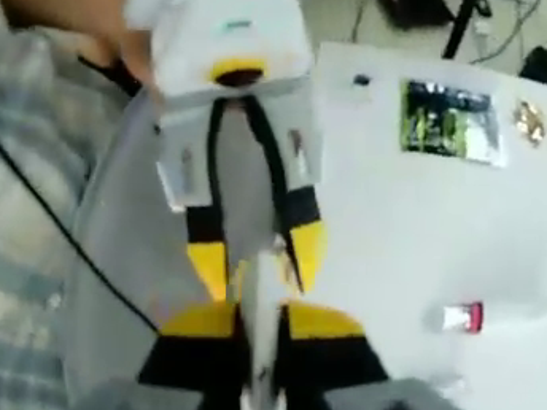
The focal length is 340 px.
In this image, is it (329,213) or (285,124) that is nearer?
(285,124)

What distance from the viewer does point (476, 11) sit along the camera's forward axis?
134.6 cm

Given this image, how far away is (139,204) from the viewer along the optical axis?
255mm

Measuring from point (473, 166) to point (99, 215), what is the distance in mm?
419

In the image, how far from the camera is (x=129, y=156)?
0.250 m

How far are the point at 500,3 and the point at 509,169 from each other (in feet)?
5.880

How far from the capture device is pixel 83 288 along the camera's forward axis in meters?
0.224

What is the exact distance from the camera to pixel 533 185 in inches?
13.91

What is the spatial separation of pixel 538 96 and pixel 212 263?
0.539m

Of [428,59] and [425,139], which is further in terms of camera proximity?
[428,59]

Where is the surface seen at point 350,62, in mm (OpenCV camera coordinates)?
(112, -200, 435)

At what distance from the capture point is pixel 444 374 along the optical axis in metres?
0.307

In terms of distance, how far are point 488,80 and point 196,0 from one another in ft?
1.580

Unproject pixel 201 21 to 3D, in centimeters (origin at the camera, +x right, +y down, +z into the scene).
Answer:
(-2.6, -6.6, 10.5)

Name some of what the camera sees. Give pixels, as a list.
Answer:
- tube [264, 309]

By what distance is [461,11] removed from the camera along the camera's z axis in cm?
56.8

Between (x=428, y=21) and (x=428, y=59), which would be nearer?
(x=428, y=59)

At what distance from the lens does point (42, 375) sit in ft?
0.566
